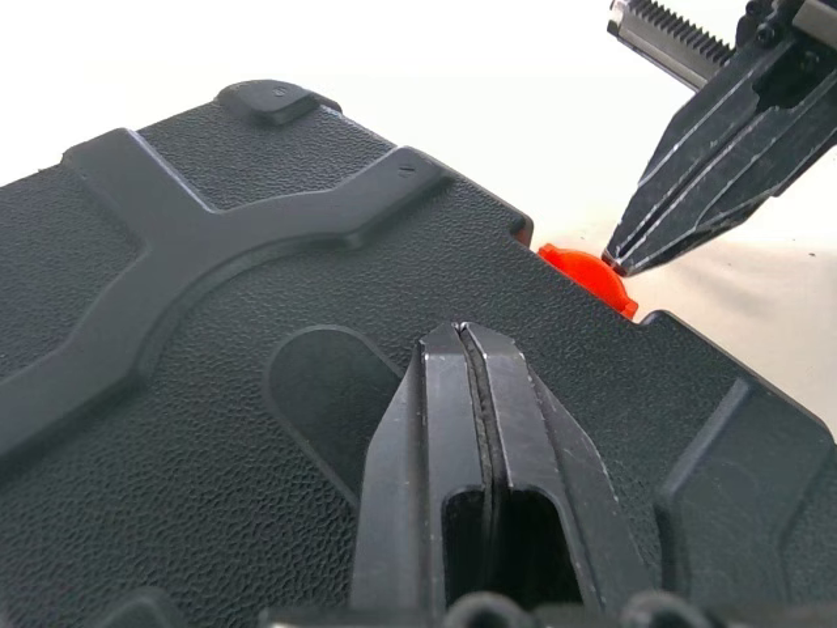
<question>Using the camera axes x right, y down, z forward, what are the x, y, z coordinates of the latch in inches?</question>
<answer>(1.6, -0.5, 4.9)</answer>
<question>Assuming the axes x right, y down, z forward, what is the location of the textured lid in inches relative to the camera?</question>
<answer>(-1.8, 0.2, 4.1)</answer>
